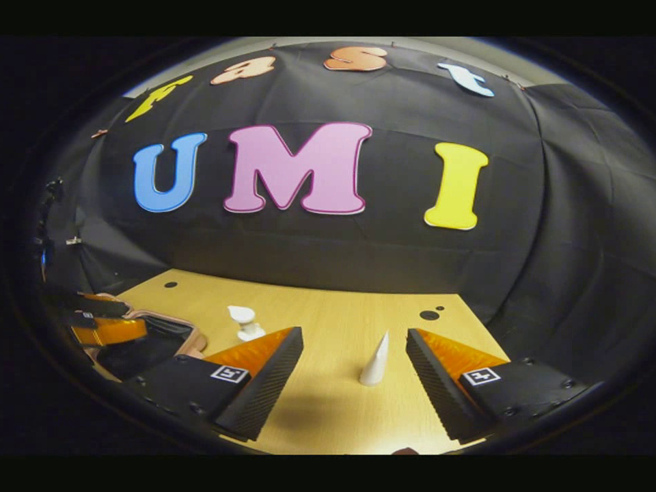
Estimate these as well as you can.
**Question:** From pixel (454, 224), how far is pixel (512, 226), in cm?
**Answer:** Roughly 26.5 centimetres in a straight line.

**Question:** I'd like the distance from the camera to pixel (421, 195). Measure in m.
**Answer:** Somewhere near 0.497 metres.

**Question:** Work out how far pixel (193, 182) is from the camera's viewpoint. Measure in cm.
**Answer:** Roughly 50.9 centimetres.

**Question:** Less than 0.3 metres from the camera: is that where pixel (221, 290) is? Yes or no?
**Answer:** no

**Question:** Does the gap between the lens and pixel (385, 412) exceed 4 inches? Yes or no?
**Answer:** yes

